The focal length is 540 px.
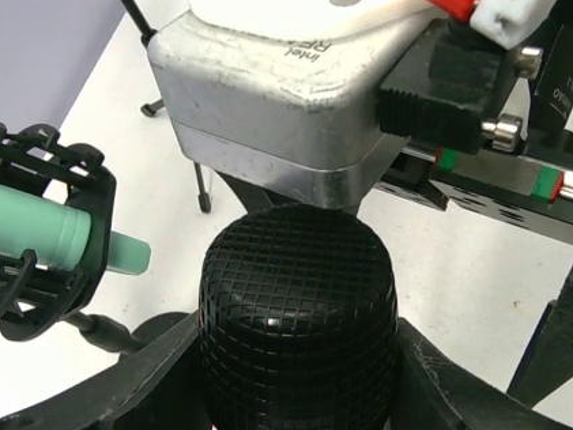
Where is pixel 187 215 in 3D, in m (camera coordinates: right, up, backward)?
(-0.112, -0.002, -0.620)

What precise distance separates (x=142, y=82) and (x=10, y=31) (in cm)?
15.5

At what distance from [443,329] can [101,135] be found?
0.484 meters

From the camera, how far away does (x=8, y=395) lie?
569mm

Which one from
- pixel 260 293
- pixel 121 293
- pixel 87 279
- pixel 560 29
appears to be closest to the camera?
pixel 260 293

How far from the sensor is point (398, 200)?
565mm

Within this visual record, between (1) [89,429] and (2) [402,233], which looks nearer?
(1) [89,429]

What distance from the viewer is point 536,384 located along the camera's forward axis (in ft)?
0.537

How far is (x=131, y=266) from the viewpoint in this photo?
292mm

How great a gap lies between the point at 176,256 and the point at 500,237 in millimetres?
344

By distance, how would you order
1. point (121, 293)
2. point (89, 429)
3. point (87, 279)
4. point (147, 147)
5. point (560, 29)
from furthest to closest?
point (147, 147), point (121, 293), point (87, 279), point (560, 29), point (89, 429)

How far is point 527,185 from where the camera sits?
0.128m

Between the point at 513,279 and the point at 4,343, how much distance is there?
0.546 meters

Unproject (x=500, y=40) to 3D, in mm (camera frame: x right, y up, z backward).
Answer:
(39, 31, -97)

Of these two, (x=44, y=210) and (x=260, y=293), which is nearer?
(x=260, y=293)

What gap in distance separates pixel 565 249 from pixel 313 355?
1.574 feet

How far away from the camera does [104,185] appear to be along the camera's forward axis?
0.285 meters

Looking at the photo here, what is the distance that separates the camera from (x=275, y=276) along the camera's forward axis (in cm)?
10.5

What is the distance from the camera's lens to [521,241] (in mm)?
513

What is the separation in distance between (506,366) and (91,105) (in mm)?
598

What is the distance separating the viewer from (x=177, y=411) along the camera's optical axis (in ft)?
0.328

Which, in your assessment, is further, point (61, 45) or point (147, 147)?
point (61, 45)

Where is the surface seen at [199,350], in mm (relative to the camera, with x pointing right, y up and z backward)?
(-19, -29, -115)
